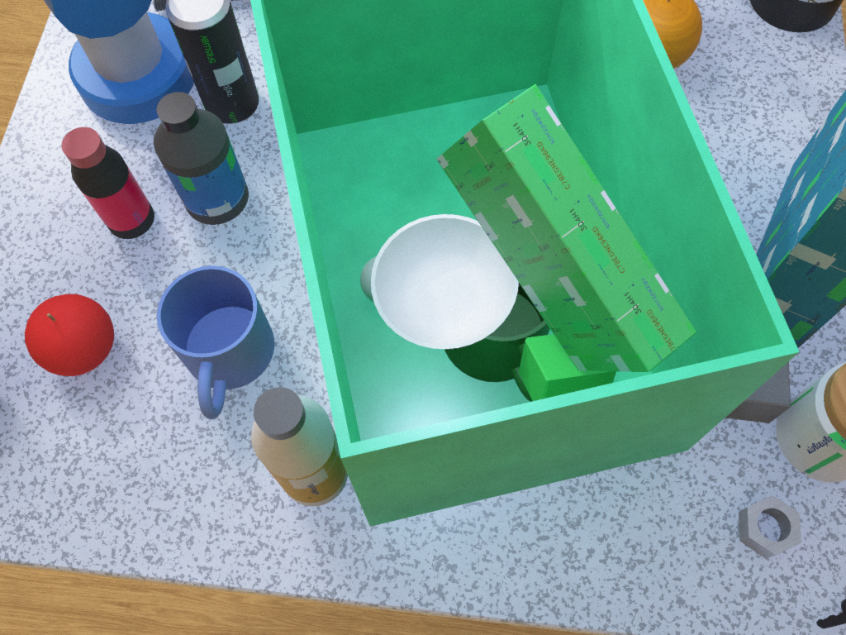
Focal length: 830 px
Q: Is the box at x=565, y=239 located more distant from the camera compared to the can at x=215, y=57?
A: No
Q: Looking at this photo, what's the depth of the mug at x=213, y=325? Report lengths in meters.
A: That's 0.705 meters.
Q: Work out whether the bowl at x=442, y=283 or point x=320, y=141 is the more distant one.
A: Point x=320, y=141, it's more distant.
Q: Which sits further from the lens, point x=762, y=251 or point x=644, y=365?
A: Point x=762, y=251 is further.
Q: Which is farther from the spot the photo was taken from, point x=267, y=383 or point x=299, y=484?
A: Point x=267, y=383 is deeper.
Q: What distance is there between the box at x=565, y=239 and the bowl at x=442, y=283? Report lengths in meters.
A: Best guess: 0.167 meters.
